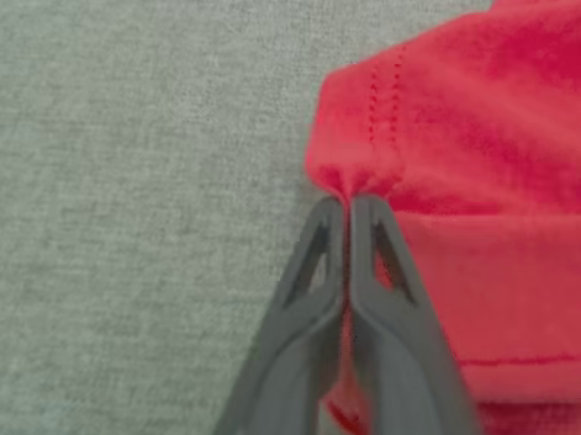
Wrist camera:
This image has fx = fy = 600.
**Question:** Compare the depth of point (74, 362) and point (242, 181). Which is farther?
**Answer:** Point (242, 181).

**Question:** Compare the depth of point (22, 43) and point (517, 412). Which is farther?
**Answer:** Point (22, 43).

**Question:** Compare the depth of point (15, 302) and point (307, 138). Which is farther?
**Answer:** Point (307, 138).

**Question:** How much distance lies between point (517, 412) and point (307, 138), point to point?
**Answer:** ~7.6 cm.

